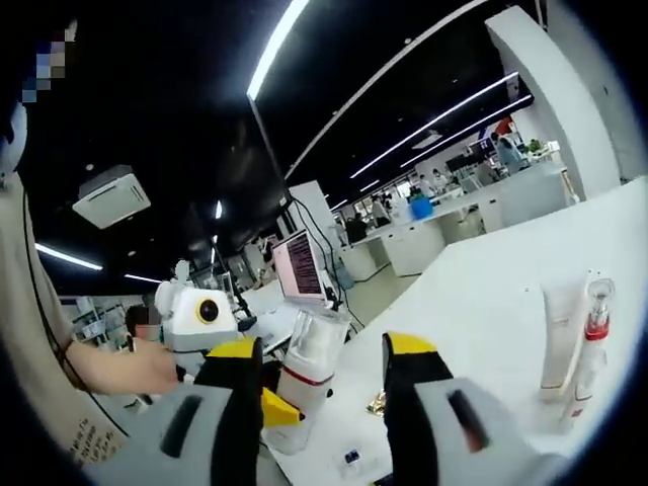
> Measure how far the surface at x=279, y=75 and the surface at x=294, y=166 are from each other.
2.37 m
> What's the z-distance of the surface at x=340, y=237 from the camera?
4.04 m
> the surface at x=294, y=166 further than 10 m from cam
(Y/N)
N
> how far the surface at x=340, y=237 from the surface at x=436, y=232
1.91 m
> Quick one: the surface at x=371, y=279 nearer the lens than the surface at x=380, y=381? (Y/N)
N
